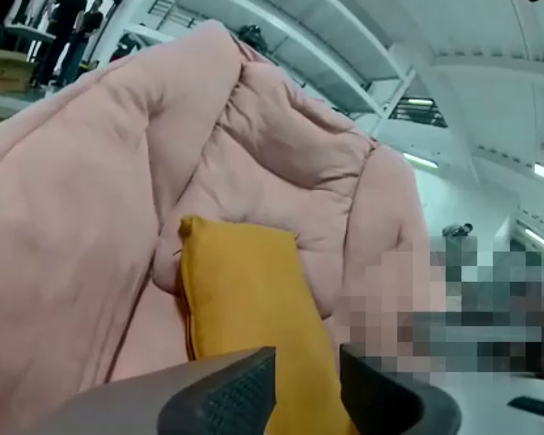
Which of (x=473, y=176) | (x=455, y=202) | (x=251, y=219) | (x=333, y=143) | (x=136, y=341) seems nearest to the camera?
(x=136, y=341)

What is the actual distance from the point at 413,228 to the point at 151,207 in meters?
0.463

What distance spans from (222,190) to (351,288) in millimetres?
315

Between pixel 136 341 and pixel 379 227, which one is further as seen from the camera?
pixel 379 227

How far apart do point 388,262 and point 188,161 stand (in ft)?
1.328

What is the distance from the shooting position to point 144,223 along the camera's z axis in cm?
21.3

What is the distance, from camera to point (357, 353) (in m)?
0.074

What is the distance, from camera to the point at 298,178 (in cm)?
43.6

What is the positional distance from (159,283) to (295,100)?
0.420 m

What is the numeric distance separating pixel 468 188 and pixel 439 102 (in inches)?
93.13

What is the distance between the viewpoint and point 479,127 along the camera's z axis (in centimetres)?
204.0

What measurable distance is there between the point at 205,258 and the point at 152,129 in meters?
0.180

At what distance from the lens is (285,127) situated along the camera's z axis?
39.4cm

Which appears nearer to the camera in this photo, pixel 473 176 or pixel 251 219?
pixel 251 219

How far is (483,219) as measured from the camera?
2.708 metres

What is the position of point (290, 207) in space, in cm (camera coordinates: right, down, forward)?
(3.7, -2.1, 41.4)

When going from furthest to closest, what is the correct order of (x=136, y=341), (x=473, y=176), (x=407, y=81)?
(x=473, y=176), (x=407, y=81), (x=136, y=341)

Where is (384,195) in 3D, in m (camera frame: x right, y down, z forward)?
(0.260, -0.057, 0.420)

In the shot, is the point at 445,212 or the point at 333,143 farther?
the point at 445,212

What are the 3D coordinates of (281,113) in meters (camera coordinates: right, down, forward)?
(0.013, -0.210, 0.388)

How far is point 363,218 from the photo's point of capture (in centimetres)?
41.7

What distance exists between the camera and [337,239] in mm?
413

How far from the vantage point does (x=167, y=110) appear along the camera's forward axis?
0.822ft
